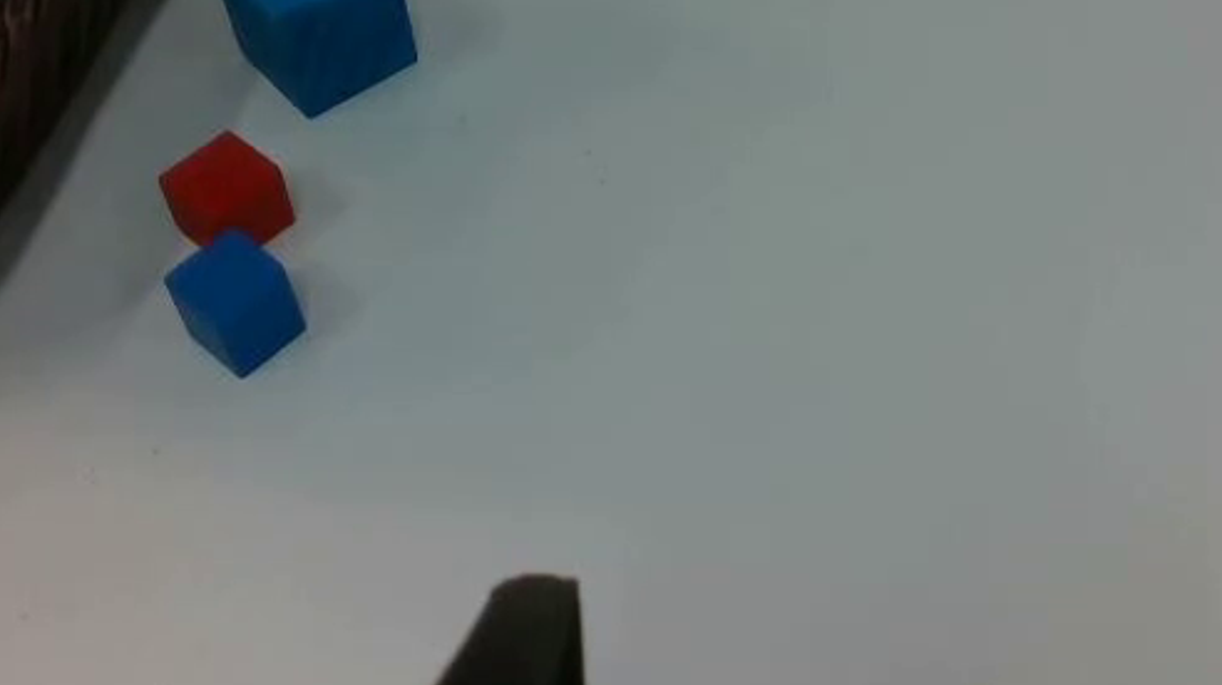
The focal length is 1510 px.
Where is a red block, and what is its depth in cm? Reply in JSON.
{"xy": [229, 187], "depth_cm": 50.8}
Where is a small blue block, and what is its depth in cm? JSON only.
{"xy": [234, 299], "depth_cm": 47.3}
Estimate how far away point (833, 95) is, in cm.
56.2
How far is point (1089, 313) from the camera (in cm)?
49.0
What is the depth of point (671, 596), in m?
0.429
